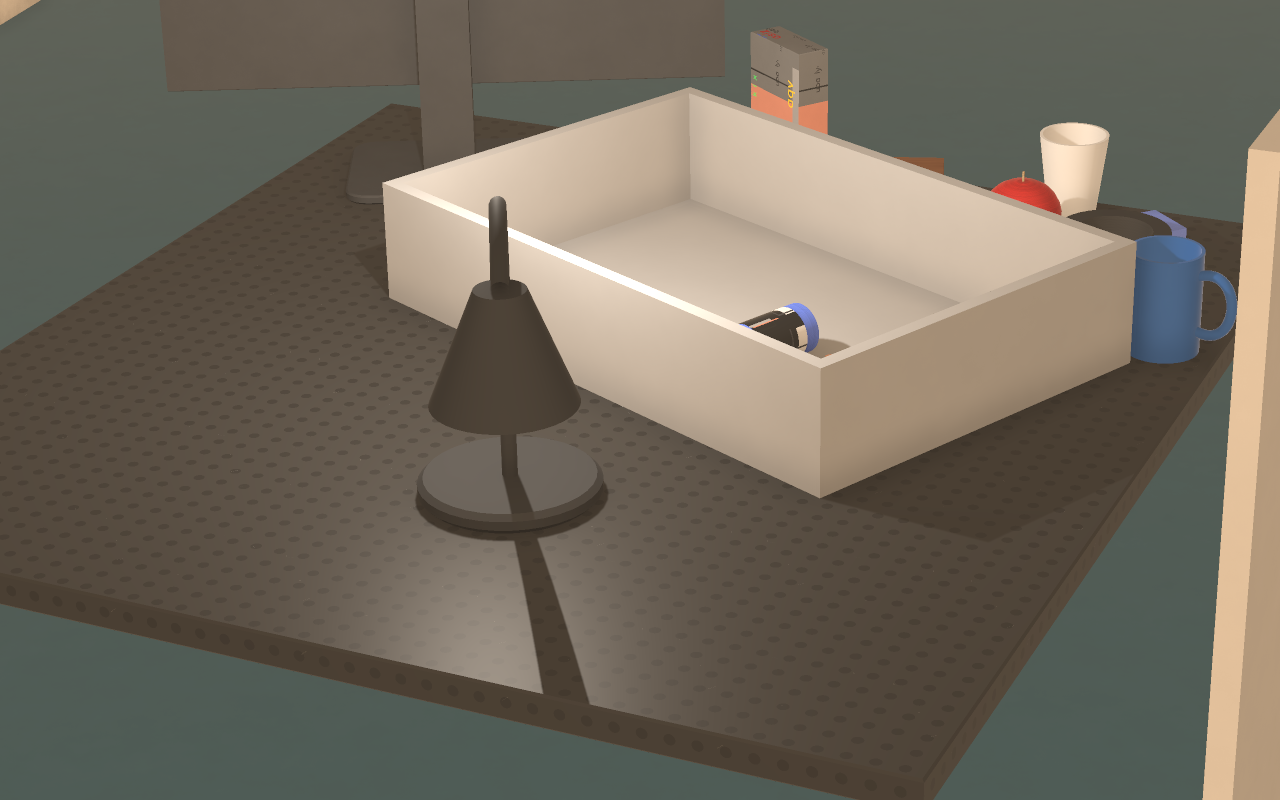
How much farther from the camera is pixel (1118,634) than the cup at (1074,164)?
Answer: 1.11 m
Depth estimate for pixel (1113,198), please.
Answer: 5.66 m
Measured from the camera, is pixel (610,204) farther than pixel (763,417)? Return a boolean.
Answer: true
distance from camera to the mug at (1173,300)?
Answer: 2.72 m
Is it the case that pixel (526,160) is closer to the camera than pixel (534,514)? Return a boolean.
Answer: false
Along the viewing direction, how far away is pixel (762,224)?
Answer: 3.07 m
